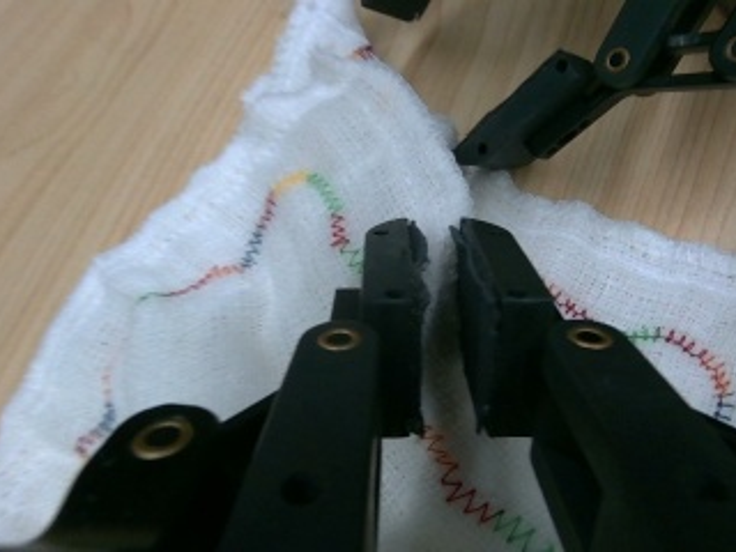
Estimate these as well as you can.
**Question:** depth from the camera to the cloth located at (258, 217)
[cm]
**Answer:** Roughly 13.3 cm from the viewpoint.

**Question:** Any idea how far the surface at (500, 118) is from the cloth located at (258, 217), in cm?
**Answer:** Straight line: 6.7 cm.

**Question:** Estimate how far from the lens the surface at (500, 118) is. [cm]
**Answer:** It's about 12.1 cm away.

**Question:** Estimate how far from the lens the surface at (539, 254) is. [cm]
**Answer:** About 12.8 cm.

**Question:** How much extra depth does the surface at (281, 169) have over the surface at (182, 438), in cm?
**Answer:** It's 6.6 cm deeper.

